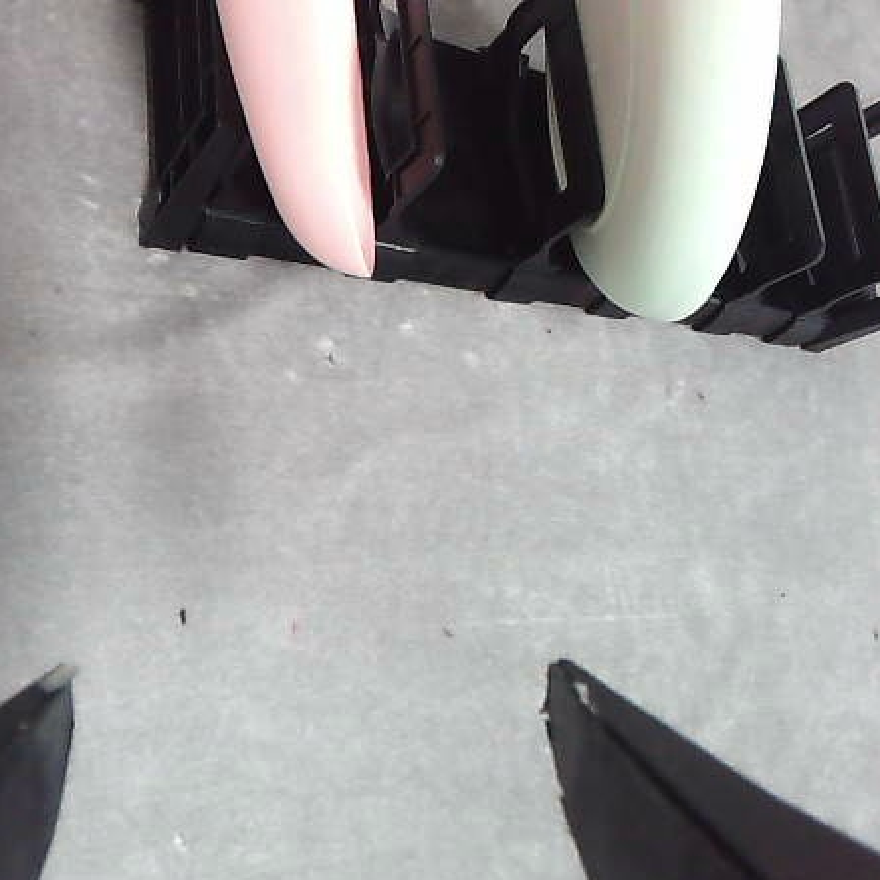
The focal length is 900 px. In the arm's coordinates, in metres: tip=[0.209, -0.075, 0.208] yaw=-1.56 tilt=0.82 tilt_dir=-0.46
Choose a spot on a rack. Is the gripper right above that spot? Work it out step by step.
Rack: at (456, 179)
Where the gripper would land: (54, 758)
Error right in the image ≈ 0.144 m
Error up in the image ≈ 0.244 m
Image right, in the arm's axes = (cos(yaw), sin(yaw)) = (cos(-1.56), sin(-1.56)) = (0.011, -1.000)
Image up, in the arm's axes = (-sin(yaw), cos(yaw)) = (1.000, 0.011)
Move = error right × image right + error up × image up = 0.144 × (0.011, -1.000) + 0.244 × (1.000, 0.011) = (0.246, -0.141) m
New position = tip + move = (0.209, -0.075) + (0.246, -0.141) = (0.455, -0.216) m
Distance to move = √(0.246² + (-0.141)²) = 0.284 m
Lined up (within 0.02 m)? 0.284 ≥ 0.02, so no
